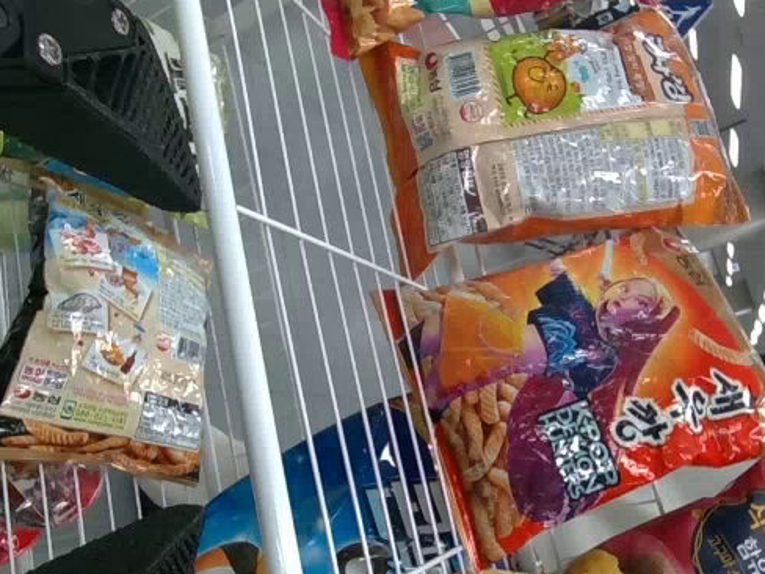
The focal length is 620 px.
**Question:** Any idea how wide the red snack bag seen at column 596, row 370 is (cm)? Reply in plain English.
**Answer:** That'd be about 19.5 cm.

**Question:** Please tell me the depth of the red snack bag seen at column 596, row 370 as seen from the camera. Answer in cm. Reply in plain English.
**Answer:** Its depth is about 35.7 cm.

